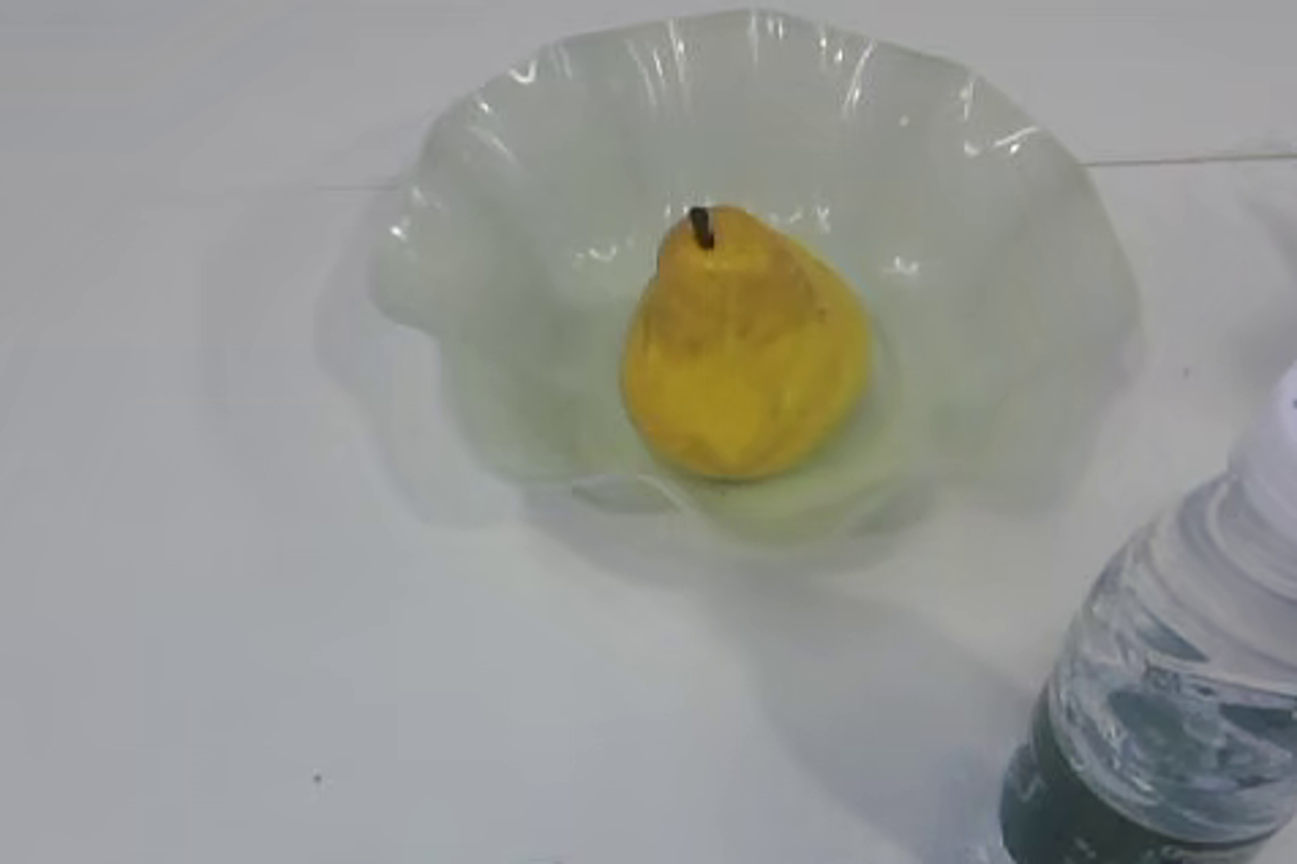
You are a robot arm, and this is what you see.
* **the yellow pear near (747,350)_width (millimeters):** 69
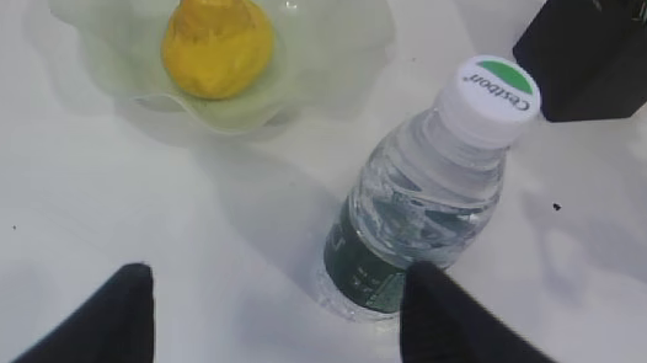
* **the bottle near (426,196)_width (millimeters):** 56
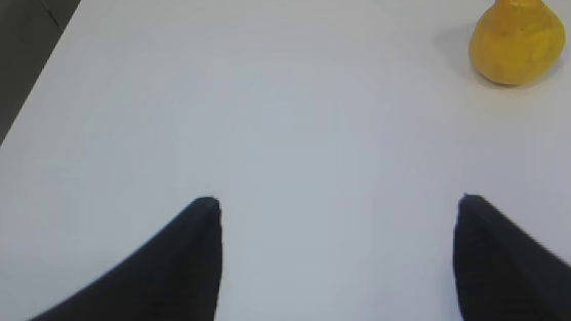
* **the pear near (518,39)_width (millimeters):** 70
